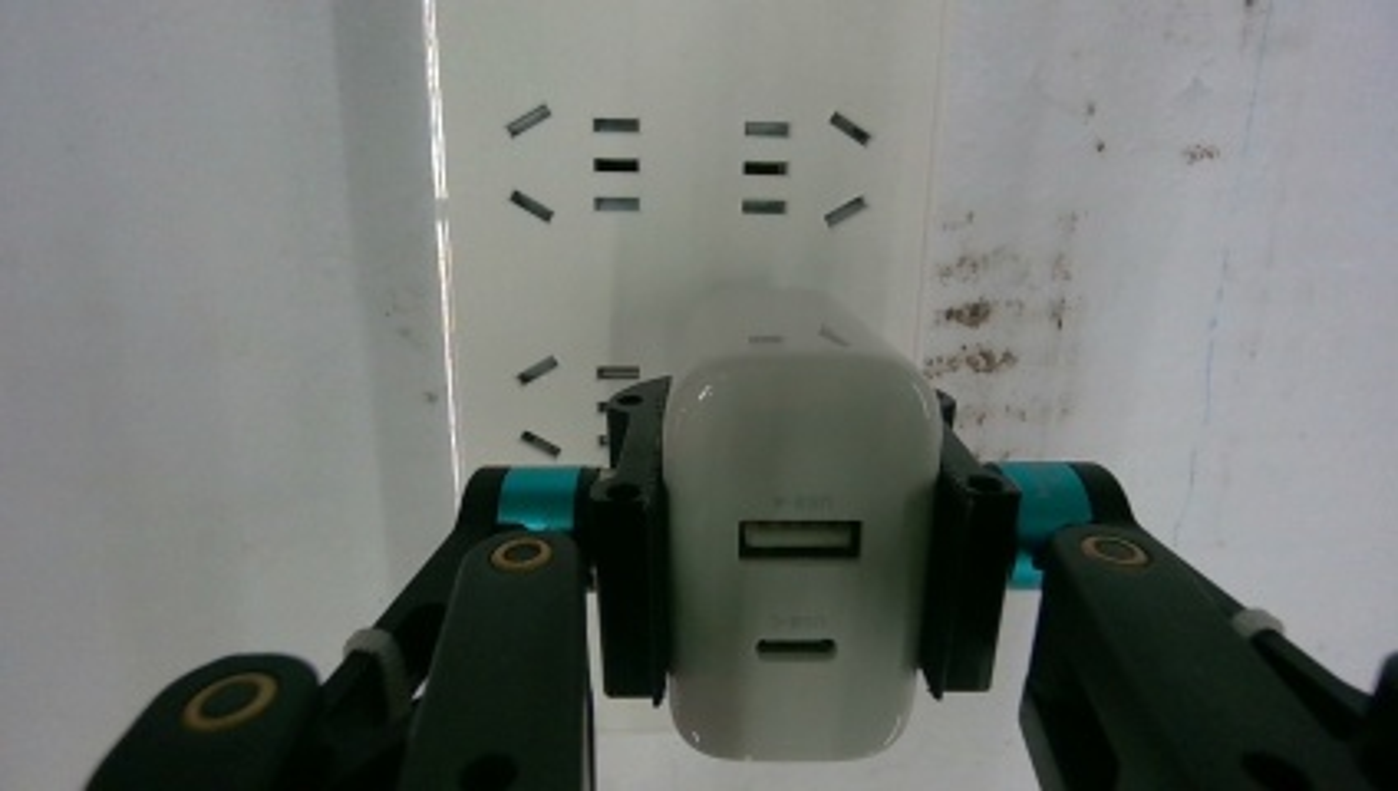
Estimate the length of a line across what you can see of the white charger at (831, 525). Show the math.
True size ≈ 2.9 cm
Opposite edges: (670, 525), (931, 525)
Size in pixels = 931 − 670 = 261 px
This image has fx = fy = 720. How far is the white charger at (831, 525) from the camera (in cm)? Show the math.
Depth = focal length × true size / size in pixels = 720 × 2.9 / 261 = 8.0 cm
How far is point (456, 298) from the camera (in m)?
0.124
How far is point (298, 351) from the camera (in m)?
0.152
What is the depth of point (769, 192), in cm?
12.3
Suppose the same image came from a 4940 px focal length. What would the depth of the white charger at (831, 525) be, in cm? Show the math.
Depth = focal length × true size / size in pixels = 4940 × 2.9 / 261 = 54.9 cm
